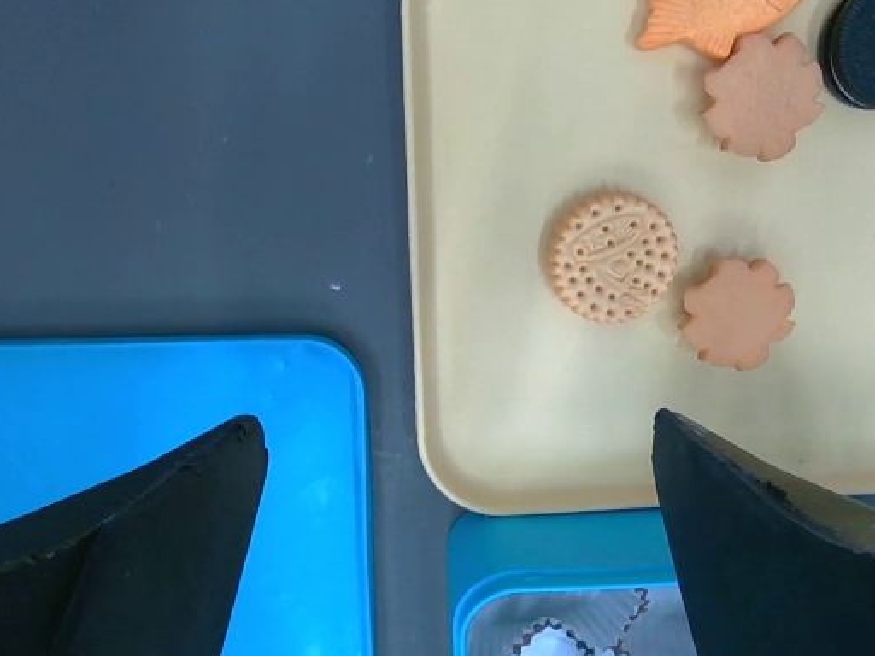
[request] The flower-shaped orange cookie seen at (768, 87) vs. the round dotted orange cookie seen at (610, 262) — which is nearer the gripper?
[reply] the round dotted orange cookie
